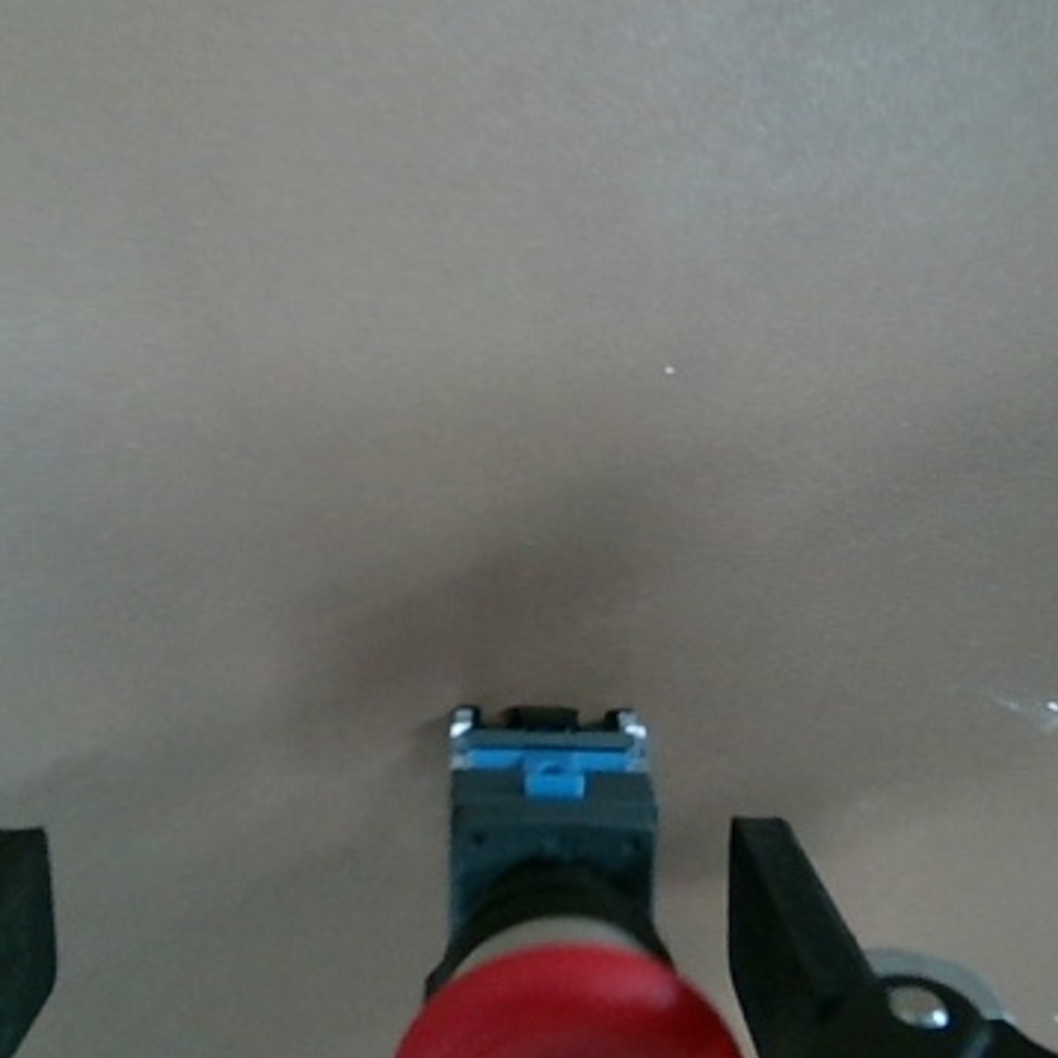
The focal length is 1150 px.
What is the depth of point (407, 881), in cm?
19.6
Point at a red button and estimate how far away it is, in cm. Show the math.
Position in the image: (555, 1026)
Endpoints: (410, 1029), (727, 1029)
Apparent size = 727 − 410 = 317 px
Physical size ≈ 3.4 cm
Depth = focal length × physical size / apparent size = 1150 × 3.4 / 317 = 12.3 cm
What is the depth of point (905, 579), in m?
0.188
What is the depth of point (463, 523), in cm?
18.7
